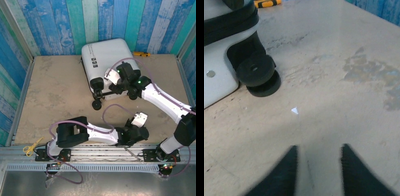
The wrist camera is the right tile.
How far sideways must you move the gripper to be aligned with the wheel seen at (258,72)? Left 9.1 cm.
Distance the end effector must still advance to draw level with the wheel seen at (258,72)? 15.5 cm.
